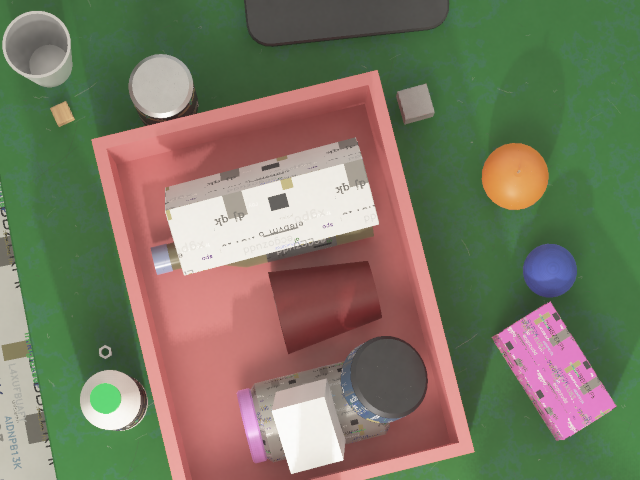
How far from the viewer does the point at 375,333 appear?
7.319ft

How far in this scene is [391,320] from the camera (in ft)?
7.325

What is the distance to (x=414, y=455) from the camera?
2.102 m

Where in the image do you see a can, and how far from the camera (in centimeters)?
(162,89), 213.5 centimeters

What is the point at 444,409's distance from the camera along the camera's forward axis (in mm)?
2190

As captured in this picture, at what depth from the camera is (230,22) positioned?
2.266 metres

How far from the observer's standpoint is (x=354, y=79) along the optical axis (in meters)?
2.140

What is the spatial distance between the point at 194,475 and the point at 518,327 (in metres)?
0.376

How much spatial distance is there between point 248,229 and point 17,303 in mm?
1027

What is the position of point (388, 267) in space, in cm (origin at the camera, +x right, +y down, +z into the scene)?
(7.3, 2.9, 223.8)

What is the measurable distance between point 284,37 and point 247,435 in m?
0.434

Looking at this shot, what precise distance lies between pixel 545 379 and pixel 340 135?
1.128 feet

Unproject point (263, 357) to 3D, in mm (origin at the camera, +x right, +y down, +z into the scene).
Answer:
(-60, 125, 2227)

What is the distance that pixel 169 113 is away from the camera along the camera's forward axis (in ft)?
7.000

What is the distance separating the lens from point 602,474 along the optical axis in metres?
2.221

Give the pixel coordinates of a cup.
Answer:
(323, 302)

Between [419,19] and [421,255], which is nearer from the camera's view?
[421,255]
